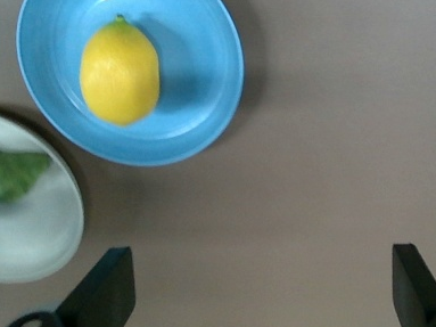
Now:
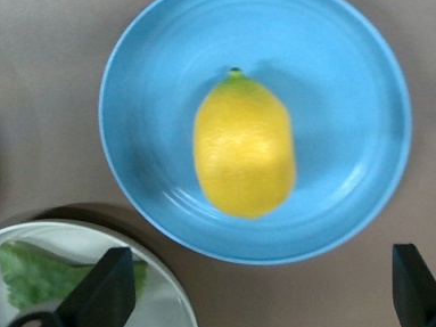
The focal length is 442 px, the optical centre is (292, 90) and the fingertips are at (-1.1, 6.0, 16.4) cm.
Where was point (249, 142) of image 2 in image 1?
[116, 69]
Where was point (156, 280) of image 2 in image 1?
[56, 171]
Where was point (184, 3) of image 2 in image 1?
out of view
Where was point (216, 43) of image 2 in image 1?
out of view
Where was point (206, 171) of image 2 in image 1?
[85, 86]
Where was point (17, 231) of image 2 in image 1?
out of view
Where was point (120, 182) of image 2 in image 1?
[30, 89]
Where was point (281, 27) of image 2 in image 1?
out of view
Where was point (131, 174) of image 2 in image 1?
[40, 84]
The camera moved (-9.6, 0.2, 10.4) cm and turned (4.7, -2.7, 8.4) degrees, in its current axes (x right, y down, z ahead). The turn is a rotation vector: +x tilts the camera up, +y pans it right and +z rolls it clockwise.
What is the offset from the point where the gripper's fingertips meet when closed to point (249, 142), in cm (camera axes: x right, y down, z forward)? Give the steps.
Same point in image 1: (116, 69)
Lens distortion: small
Without the rotation = (116, 69) rotated by (-4.7, 2.7, -8.4) degrees = (141, 129)
Disparity in x = 141 - 249 = -108 px
Pixels from centre = 141 - 292 = -151 px
Depth = (focal length * move right - pixels from centre * move ahead) / disparity = (442 * (-9.6) - (-151) * 10.4) / (-108) = (-4243.2 - (-1570.4)) / (-108) = -2672.8 / (-108) = 24.7 cm
Right of the camera = (x - centre x) * depth / focal length = (249 - 292) * 24.7 / 442 = -2.4 cm
Down from the camera = (y - centre y) * depth / focal length = (142 - 90) * 24.7 / 442 = 2.9 cm
Offset = (right, down, depth) - fingertips = (-2.4, 2.9, 24.7) - (-1.1, 6.0, 16.4) = (-1.3, -3.1, 8.3) cm
Is that point where the fingertips would close? no
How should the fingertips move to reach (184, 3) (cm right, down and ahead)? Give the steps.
Same point in image 1: out of view, so can't triangulate
Depth ≈ 27.0 cm
Right of the camera = (x - centre x) * depth / focal length = (184 - 292) * 27.0 / 442 = -6.6 cm
Down from the camera = (y - centre y) * depth / focal length = (3 - 90) * 27.0 / 442 = -5.3 cm
Offset = (right, down, depth) - fingertips = (-6.6, -5.3, 27.0) - (-1.1, 6.0, 16.4) = (-5.5, -11.3, 10.6) cm
Is that point where the fingertips would close? no
